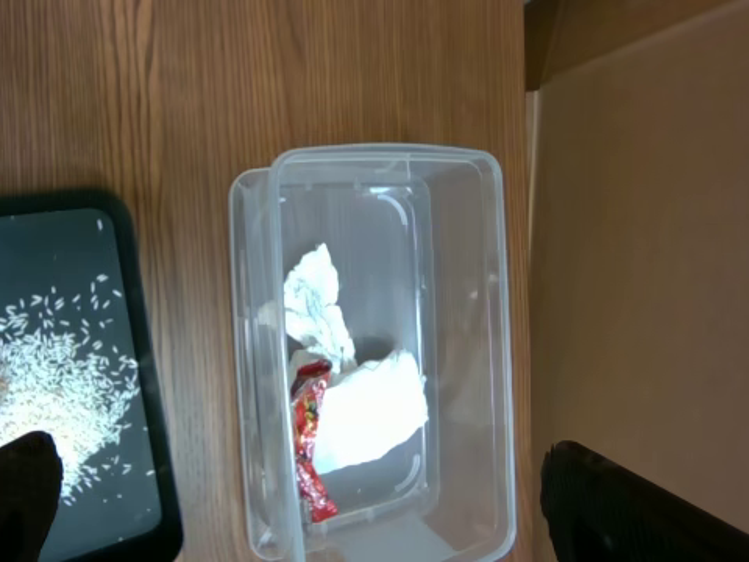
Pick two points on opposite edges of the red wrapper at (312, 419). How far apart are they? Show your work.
Physical span: about 12.7 cm
Edge pixels: (310, 364), (317, 522)
Apparent span = sqrt((317 - 310)^2 + (522 - 364)^2) = 158 px
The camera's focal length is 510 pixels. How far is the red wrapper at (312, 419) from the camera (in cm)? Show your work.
Distance = focal length * physical span / apparent span = 510 * 12.7 / 158 = 41.0 cm
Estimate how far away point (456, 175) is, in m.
0.419
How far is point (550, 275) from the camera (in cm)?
56.4
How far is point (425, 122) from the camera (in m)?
0.482
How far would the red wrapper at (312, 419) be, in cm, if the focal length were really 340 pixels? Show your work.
Distance = focal length * physical span / apparent span = 340 * 12.7 / 158 = 27.3 cm
